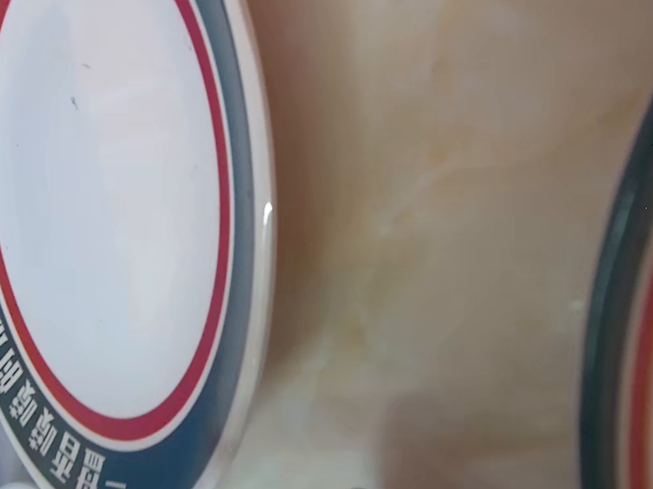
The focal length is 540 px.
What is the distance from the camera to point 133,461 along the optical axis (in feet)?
0.462

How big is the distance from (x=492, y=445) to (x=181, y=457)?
0.217 ft

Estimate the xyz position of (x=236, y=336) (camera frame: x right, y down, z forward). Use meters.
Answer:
(-0.017, 0.016, 0.099)

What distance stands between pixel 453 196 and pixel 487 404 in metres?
0.032

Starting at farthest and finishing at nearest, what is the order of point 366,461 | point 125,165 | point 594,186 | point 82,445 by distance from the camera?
point 82,445 → point 125,165 → point 366,461 → point 594,186

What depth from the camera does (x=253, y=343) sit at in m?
0.095

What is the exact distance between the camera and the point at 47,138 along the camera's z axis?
163 mm

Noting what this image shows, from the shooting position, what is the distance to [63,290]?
167 millimetres

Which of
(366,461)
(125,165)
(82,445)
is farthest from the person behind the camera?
(82,445)

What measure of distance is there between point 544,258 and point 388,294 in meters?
0.027

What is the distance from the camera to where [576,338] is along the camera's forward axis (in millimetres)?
84

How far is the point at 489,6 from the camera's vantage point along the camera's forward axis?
8.4 centimetres

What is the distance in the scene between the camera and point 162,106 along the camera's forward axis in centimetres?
12.4

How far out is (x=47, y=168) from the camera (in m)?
0.165

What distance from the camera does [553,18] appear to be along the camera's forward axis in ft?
0.259

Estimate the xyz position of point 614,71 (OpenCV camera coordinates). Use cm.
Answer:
(3.6, -2.1, 7.6)

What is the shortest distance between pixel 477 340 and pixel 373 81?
0.145ft

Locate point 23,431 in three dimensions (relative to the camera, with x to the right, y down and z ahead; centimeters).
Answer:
(-10.6, 6.1, 17.7)

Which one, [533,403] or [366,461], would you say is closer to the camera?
[533,403]

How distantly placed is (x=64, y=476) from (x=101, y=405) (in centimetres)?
2.6

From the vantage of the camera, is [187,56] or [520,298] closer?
[520,298]

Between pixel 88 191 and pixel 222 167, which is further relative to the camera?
pixel 88 191
